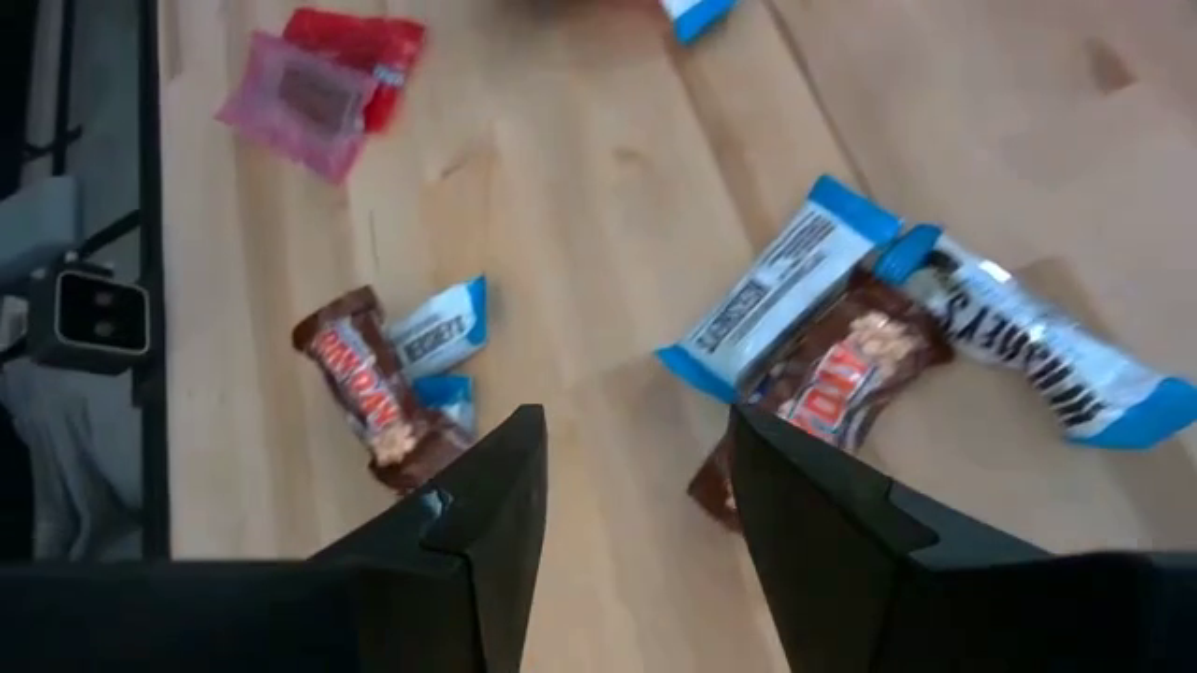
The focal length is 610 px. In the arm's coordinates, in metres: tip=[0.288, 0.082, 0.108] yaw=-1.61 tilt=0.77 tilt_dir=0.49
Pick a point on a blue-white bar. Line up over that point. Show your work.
Blue-white bar: pixel (777, 281)
Going straight down, the gripper lands at: (772, 473)
Error right in the image ≈ 0.008 m
Error up in the image ≈ 0.064 m
Image right, in the arm's axes = (cos(yaw), sin(yaw)) = (cos(-1.61), sin(-1.61)) = (-0.039, -0.999)
Image up, in the arm's axes = (-sin(yaw), cos(yaw)) = (0.999, -0.039)
Move = error right × image right + error up × image up = 0.008 × (-0.039, -0.999) + 0.064 × (0.999, -0.039) = (0.064, -0.010) m
New position = tip + move = (0.288, 0.082) + (0.064, -0.010) = (0.352, 0.072) m
Distance to move = √(0.064² + (-0.010)²) = 0.065 m
Already lined up (within 0.02 m)? 0.065 ≥ 0.02, so no
